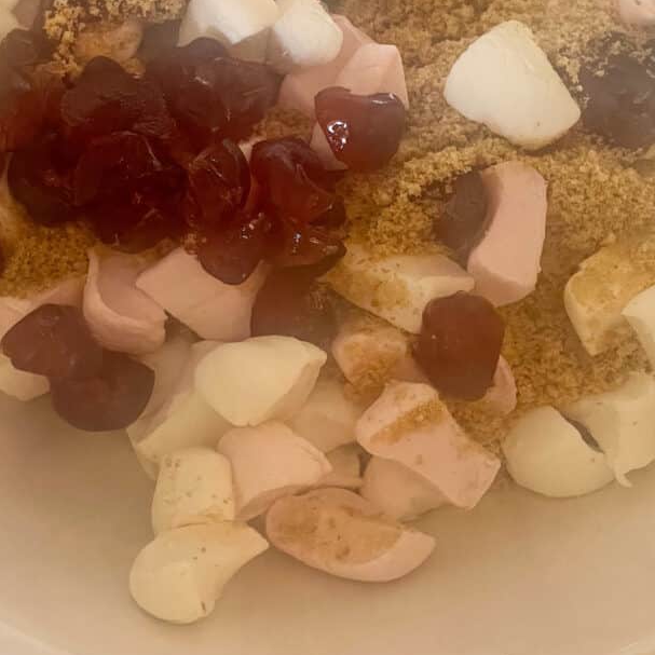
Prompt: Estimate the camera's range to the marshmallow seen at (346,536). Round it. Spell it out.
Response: Twenty-five centimetres.

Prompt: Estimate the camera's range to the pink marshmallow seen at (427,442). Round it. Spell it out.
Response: Twenty-six centimetres.

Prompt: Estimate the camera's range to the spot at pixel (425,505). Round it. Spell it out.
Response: Twenty-six centimetres.

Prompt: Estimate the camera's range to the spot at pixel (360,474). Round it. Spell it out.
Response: Twenty-seven centimetres.

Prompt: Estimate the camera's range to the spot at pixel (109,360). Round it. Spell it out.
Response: Twenty-seven centimetres.

